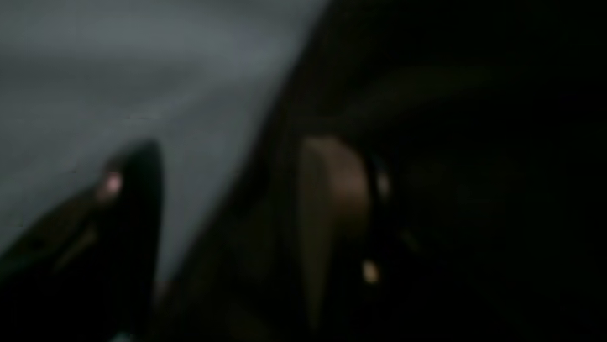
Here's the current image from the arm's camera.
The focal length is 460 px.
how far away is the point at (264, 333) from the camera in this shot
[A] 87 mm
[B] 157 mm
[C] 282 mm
[B]
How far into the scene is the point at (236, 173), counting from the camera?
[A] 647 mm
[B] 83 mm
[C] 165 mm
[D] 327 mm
[C]
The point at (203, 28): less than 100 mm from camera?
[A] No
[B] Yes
[A]
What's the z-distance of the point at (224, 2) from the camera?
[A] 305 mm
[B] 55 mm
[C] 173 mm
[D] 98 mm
[C]
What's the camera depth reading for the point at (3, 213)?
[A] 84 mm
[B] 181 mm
[B]
